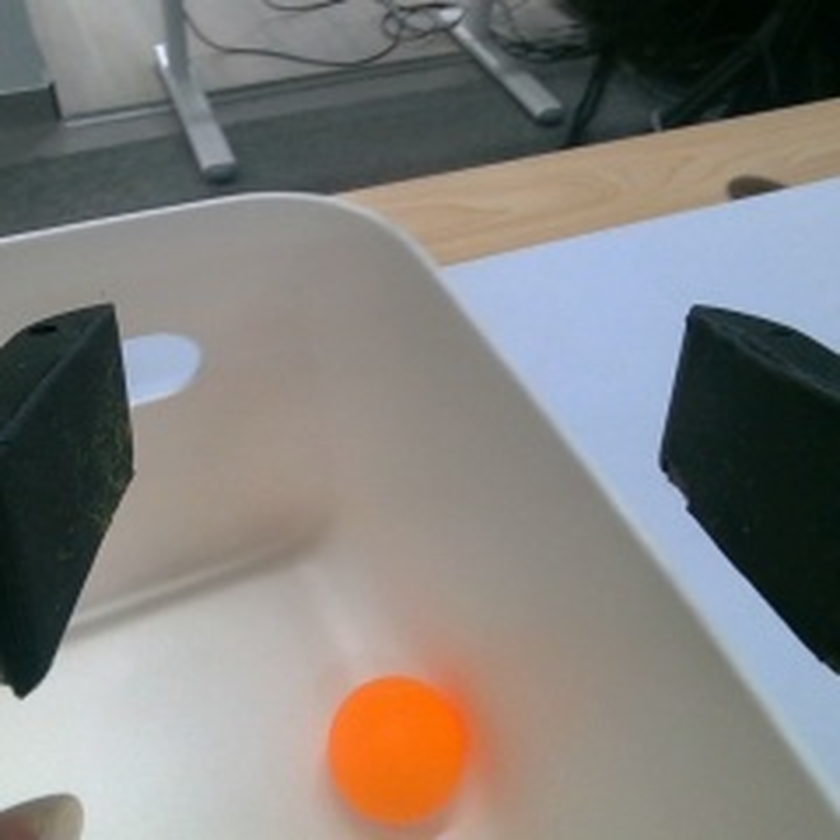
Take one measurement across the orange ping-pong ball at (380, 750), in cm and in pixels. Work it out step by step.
Actual span ≈ 4.1 cm
Endpoints: (330, 750), (463, 750)
Span in the image = 463 - 330 = 133 px
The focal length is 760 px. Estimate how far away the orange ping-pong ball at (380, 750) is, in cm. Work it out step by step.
Depth = focal length × actual span / span in the image = 760 × 4.1 / 133 = 23.4 cm
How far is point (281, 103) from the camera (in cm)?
177.7
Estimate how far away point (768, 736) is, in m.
0.113
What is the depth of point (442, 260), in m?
0.436
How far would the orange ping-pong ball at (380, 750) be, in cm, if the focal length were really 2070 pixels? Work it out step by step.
Depth = focal length × actual span / span in the image = 2070 × 4.1 / 133 = 63.8 cm
